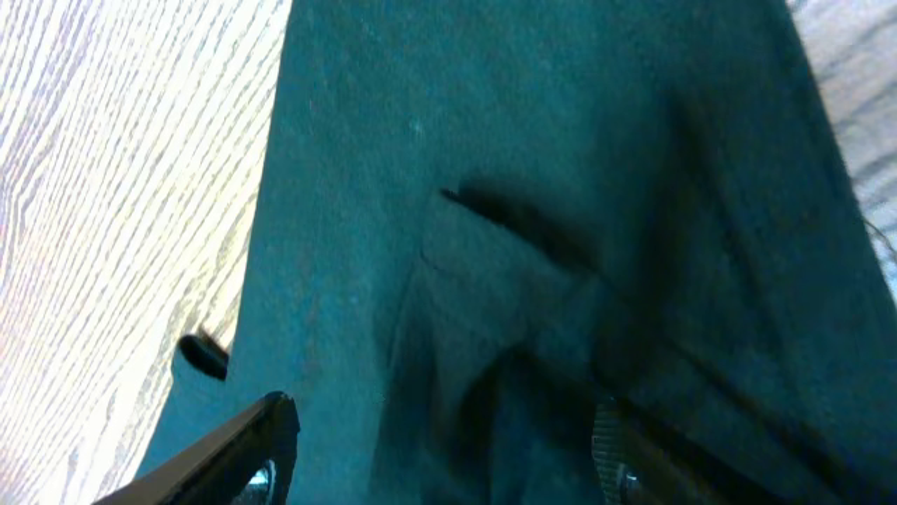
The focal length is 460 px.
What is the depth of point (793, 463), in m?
0.100
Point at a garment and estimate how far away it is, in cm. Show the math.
Position in the image: (555, 197)
Edges: (250, 251), (872, 251)
Span in pixels = 872 - 250 = 622 px
Actual span ≈ 15.6 cm
Distance from the camera = focal length * actual span / span in pixels = 460 * 15.6 / 622 = 11.5 cm
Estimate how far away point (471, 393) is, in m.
0.126
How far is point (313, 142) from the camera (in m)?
0.127
